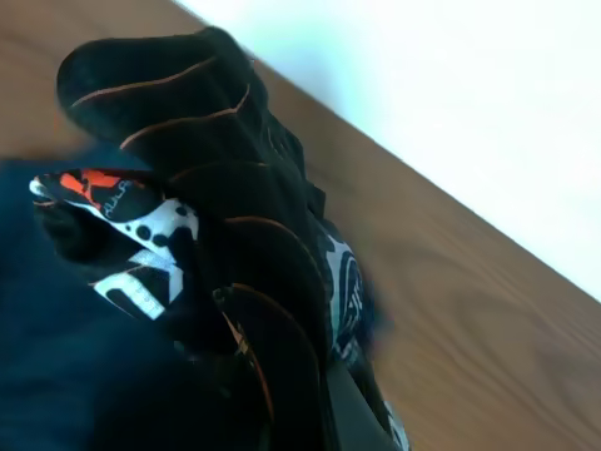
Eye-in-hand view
[INFO] pixel 575,139 z-depth: 30.2 cm
[INFO] pixel 561,214 → pixel 518,377 length: 15.5 cm
[INFO] deeper of pixel 561,214 and pixel 547,55: pixel 561,214
[INFO] pixel 16,87 depth (from camera): 32.5 cm
[INFO] depth at pixel 547,29: 25.9 cm
[INFO] pixel 518,377 depth estimate: 37.8 cm
